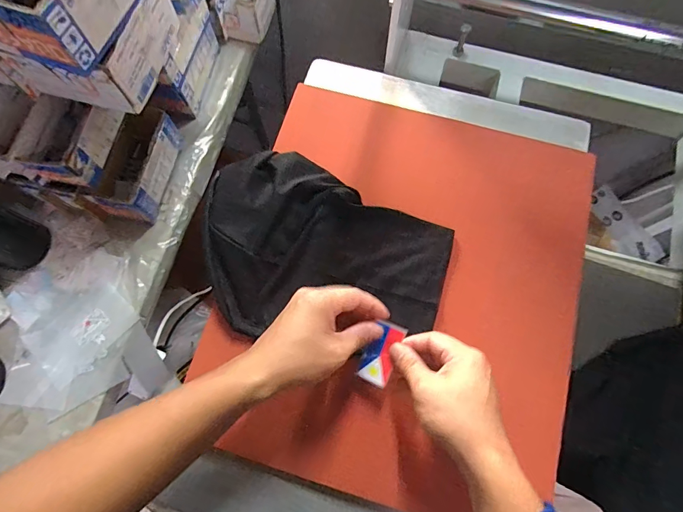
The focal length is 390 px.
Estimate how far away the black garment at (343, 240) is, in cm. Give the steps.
Opposite edges: (203, 245), (452, 245)
Actual size ≈ 29.1 cm
Size in the image = 452 - 203 = 249 px
Depth = focal length · actual size / size in the image = 390 · 29.1 / 249 = 45.6 cm
